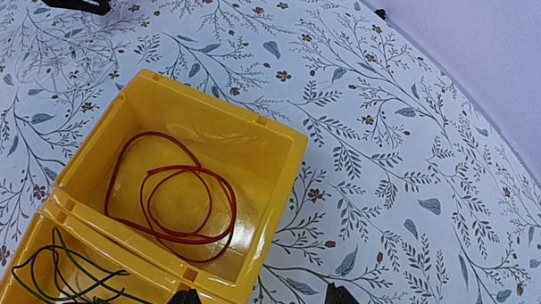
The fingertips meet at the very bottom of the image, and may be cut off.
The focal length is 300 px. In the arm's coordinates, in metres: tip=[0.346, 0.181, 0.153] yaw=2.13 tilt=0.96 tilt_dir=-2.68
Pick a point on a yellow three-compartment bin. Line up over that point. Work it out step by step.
Yellow three-compartment bin: pixel (250, 149)
Where the gripper would land: (244, 302)
Error right in the picture ≈ 0.008 m
Error up in the picture ≈ 0.114 m
Picture right, in the arm's axes = (cos(yaw), sin(yaw)) = (cos(2.13), sin(2.13)) = (-0.531, 0.848)
Picture up, in the arm's axes = (-sin(yaw), cos(yaw)) = (-0.848, -0.531)
Move = error right · picture right + error up · picture up = 0.008 · (-0.531, 0.848) + 0.114 · (-0.848, -0.531) = (-0.101, -0.054) m
Target = tip + move = (0.346, 0.181) + (-0.101, -0.054) = (0.245, 0.127) m
Distance to move = √((-0.101)² + (-0.054)²) = 0.115 m
Lined up before moving (within 0.02 m)? 0.115 ≥ 0.02, so no
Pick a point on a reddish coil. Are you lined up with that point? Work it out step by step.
Reddish coil: pixel (190, 238)
Where the gripper would land: (244, 302)
Error right in the picture ≈ -0.038 m
Error up in the picture ≈ 0.052 m
Picture right, in the arm's axes = (cos(yaw), sin(yaw)) = (cos(2.13), sin(2.13)) = (-0.531, 0.848)
Picture up, in the arm's axes = (-sin(yaw), cos(yaw)) = (-0.848, -0.531)
Move = error right · picture right + error up · picture up = -0.038 · (-0.531, 0.848) + 0.052 · (-0.848, -0.531) = (-0.024, -0.060) m
Target = tip + move = (0.346, 0.181) + (-0.024, -0.060) = (0.322, 0.121) m
Distance to move = √((-0.024)² + (-0.060)²) = 0.065 m
Lined up (within 0.02 m)? 0.065 ≥ 0.02, so no
